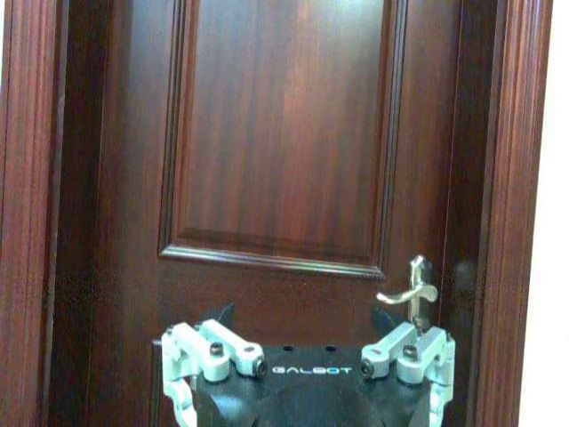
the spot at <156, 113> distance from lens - 53 cm.
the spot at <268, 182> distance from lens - 55 cm.
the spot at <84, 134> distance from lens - 48 cm.
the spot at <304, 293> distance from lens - 55 cm.
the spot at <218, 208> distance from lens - 54 cm.
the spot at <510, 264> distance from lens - 46 cm.
